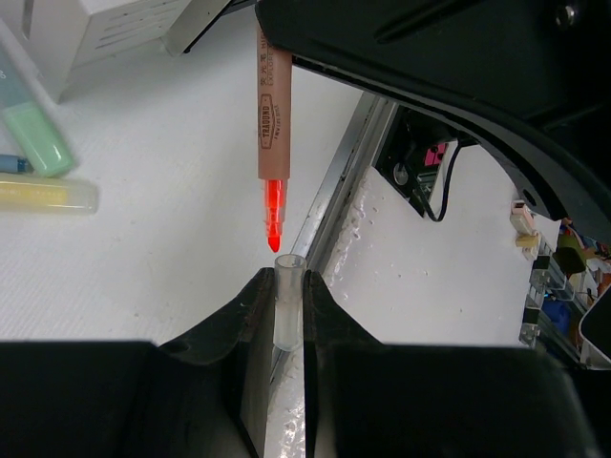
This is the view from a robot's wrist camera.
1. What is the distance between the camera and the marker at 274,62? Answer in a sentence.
From where the picture was taken, the marker at 274,62 is about 11.5 centimeters away.
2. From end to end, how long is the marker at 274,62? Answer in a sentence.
Judging from the image, the marker at 274,62 is about 6.8 centimeters long.
